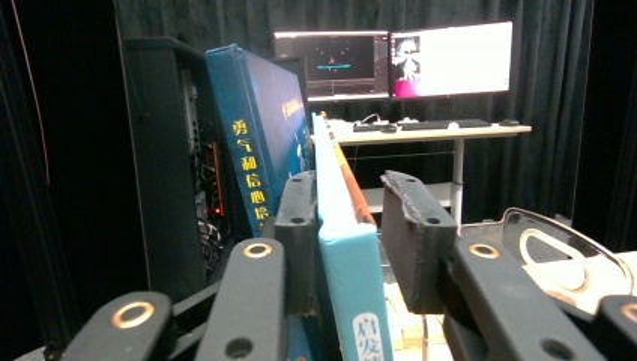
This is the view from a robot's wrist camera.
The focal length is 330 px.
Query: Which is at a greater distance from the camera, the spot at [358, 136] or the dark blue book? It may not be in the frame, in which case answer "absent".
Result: spot at [358, 136]
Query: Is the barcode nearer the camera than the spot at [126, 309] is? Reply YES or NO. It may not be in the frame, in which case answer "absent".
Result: absent
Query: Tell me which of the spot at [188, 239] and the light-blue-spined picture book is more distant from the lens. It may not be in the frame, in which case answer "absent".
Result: spot at [188, 239]
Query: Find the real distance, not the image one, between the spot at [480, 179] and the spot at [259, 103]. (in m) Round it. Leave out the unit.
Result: 2.4
